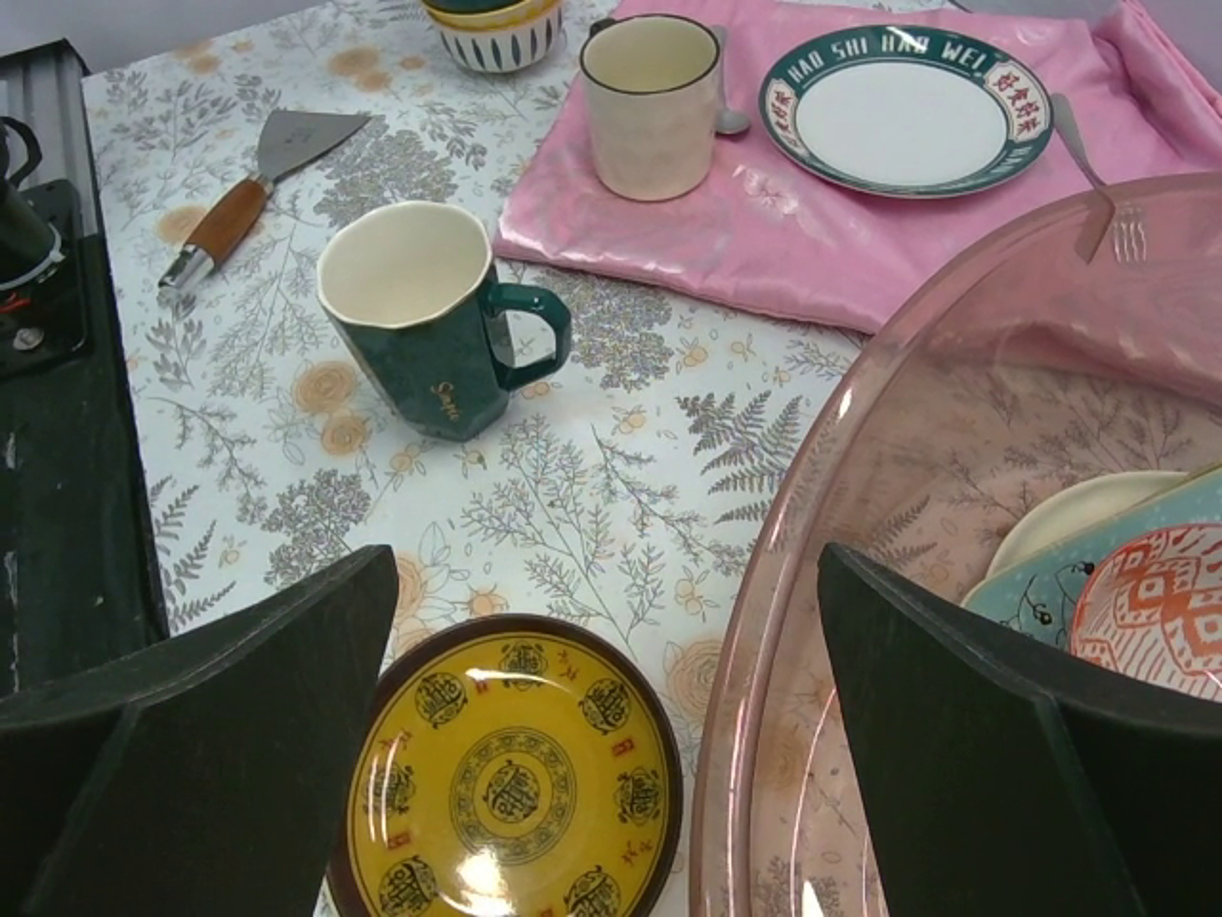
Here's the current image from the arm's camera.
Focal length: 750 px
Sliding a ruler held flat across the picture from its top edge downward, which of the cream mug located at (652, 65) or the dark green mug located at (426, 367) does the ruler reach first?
the cream mug
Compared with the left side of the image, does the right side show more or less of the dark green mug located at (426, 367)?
less
